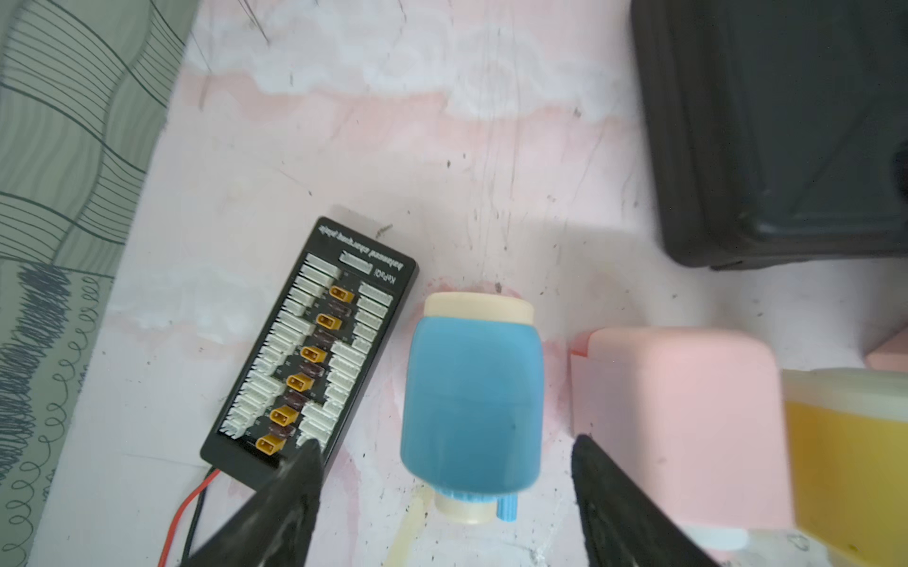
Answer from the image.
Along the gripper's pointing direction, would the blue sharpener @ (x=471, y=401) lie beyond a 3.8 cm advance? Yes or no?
No
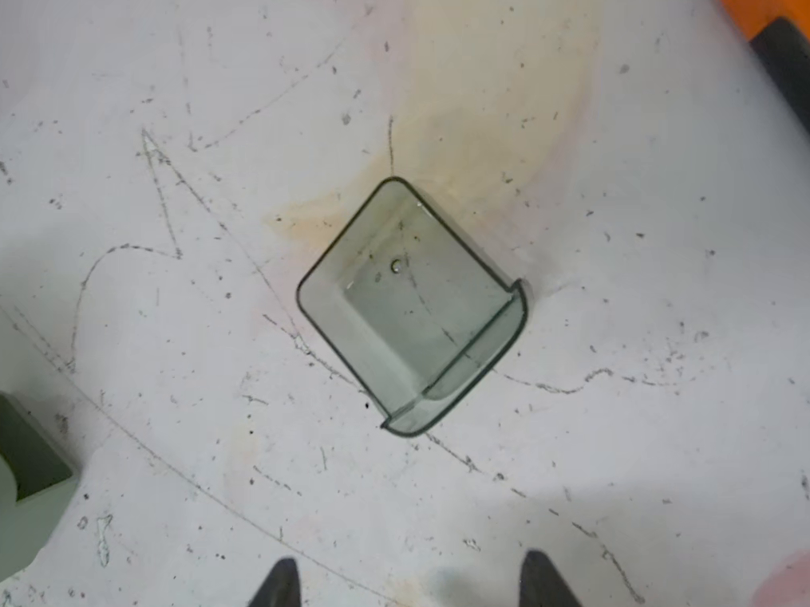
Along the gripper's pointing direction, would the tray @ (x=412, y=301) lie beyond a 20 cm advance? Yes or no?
No
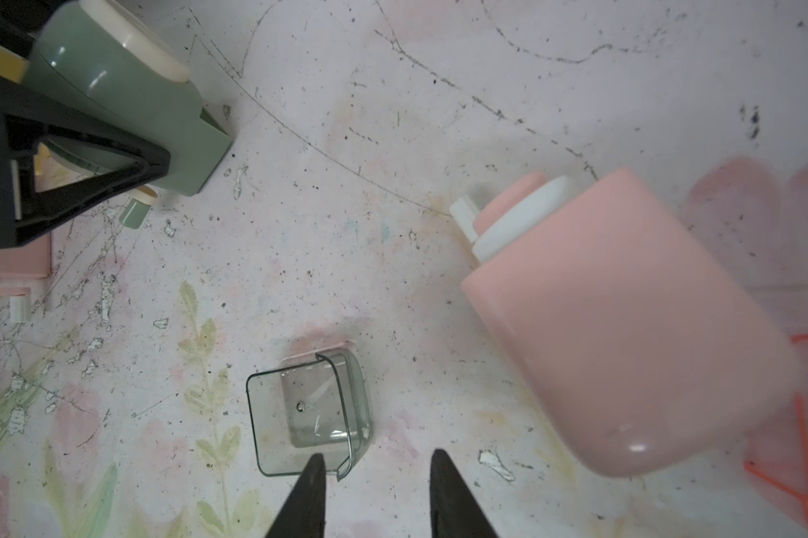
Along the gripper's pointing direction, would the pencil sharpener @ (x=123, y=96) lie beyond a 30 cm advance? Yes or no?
No
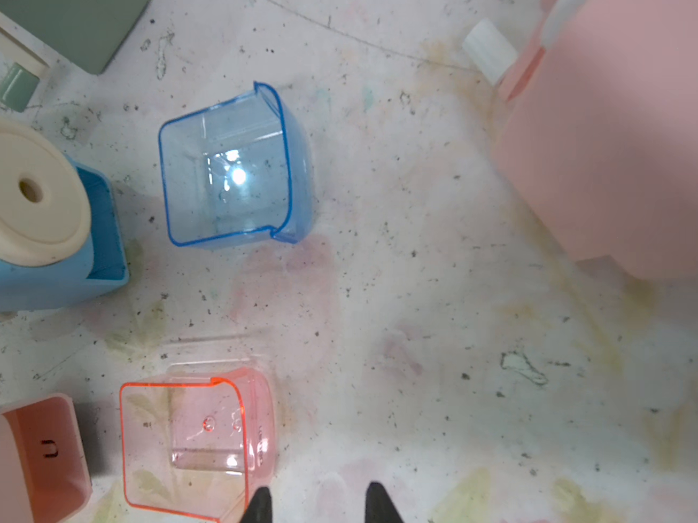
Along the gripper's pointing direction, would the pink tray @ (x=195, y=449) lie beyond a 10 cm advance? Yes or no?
No
